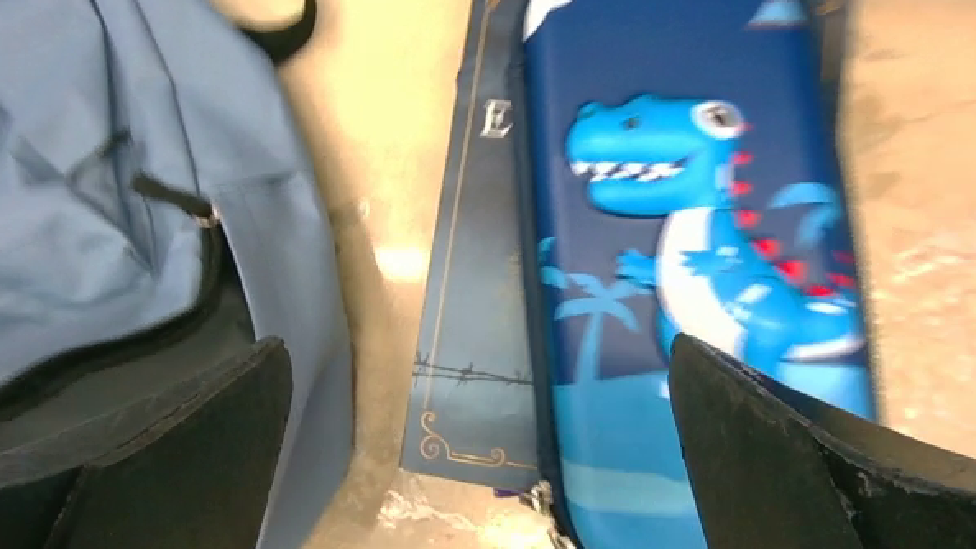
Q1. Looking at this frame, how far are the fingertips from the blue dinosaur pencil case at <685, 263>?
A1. approx 0.079 m

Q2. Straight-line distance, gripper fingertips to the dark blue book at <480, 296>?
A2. Estimated at 0.097 m.

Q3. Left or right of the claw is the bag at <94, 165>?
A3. I'm going with left.

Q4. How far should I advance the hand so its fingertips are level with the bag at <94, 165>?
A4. Still 0.155 m.

